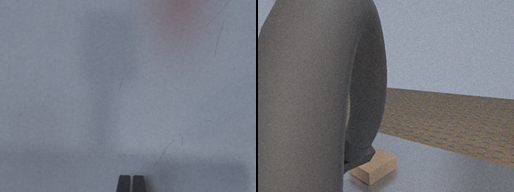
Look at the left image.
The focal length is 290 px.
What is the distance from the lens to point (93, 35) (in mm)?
178

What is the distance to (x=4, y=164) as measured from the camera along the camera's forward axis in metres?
0.16

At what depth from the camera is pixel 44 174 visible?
16.0 cm

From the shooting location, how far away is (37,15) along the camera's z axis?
18.6 centimetres

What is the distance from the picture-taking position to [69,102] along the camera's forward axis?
16.8 cm

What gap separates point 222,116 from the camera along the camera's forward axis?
0.16 metres

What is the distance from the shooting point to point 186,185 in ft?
0.49

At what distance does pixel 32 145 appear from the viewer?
164mm

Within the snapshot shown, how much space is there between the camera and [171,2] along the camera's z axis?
0.585 ft
